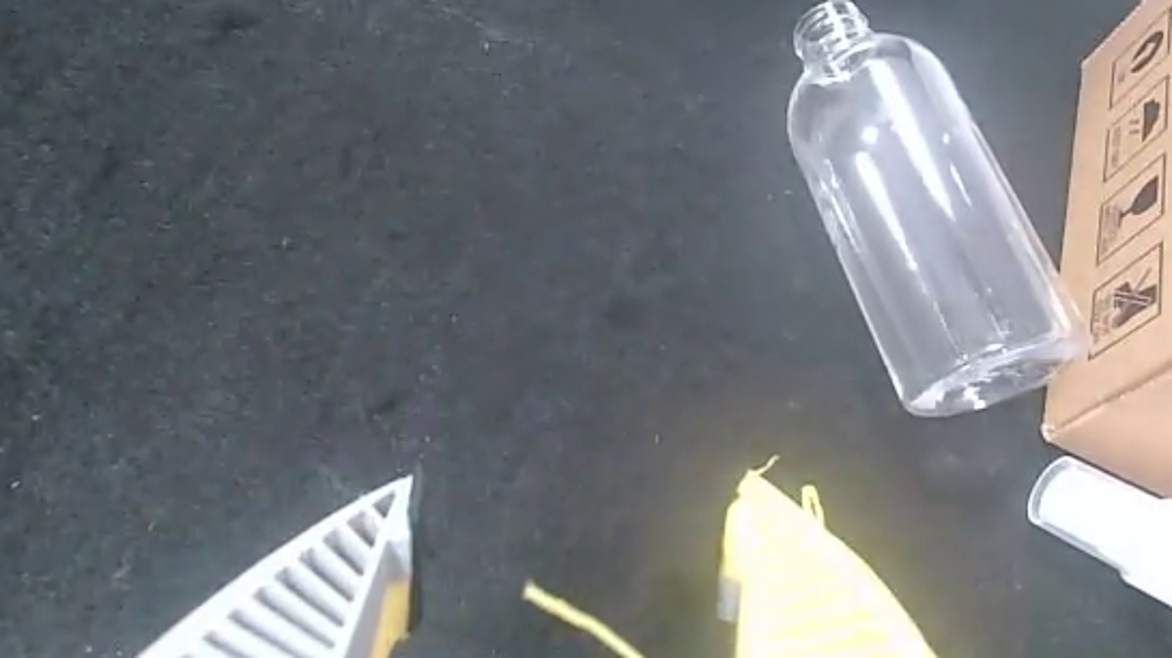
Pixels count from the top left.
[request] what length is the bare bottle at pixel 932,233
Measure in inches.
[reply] That's around 4.2 inches.
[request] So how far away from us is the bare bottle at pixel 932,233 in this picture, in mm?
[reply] 219 millimeters, roughly.
